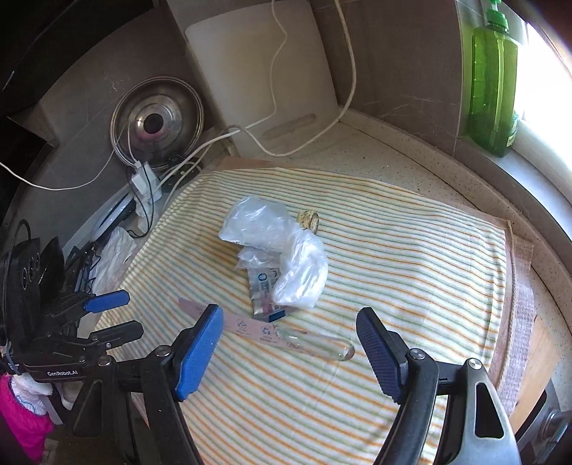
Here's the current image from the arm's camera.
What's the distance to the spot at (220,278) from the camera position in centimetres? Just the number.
28.6
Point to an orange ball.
can't see any orange ball
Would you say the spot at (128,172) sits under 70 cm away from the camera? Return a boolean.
true
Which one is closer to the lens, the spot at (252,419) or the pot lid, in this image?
spot at (252,419)
